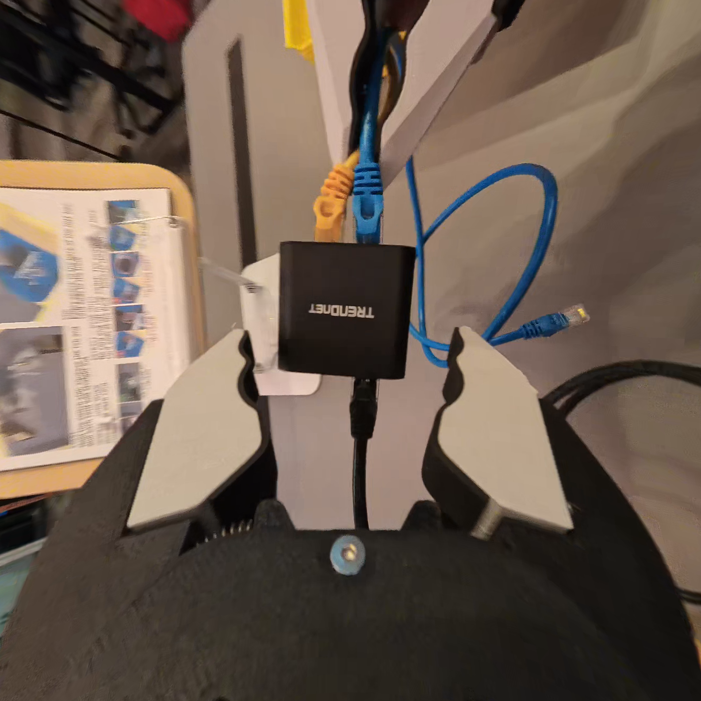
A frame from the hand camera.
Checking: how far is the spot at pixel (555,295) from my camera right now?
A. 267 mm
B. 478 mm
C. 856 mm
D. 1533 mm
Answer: A. 267 mm
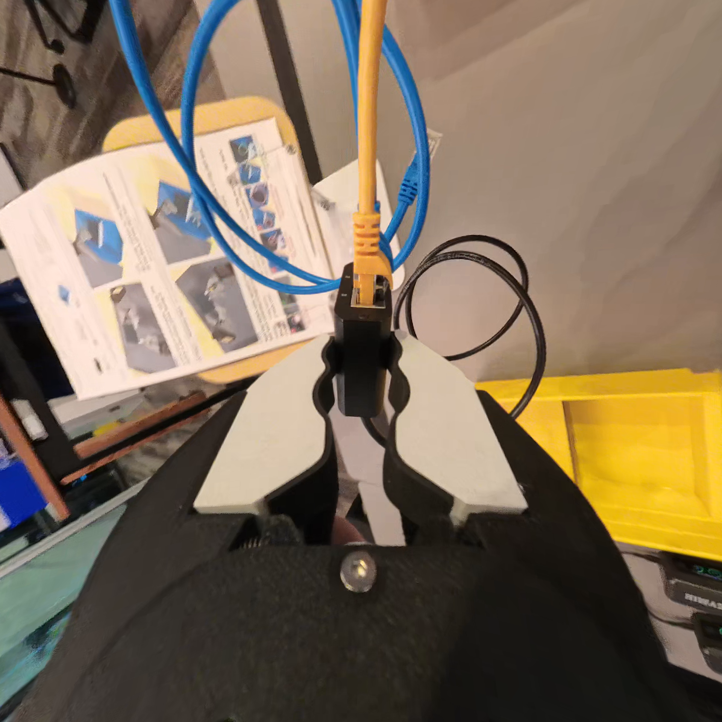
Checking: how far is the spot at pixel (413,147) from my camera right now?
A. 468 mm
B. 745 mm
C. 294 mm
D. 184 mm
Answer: A. 468 mm
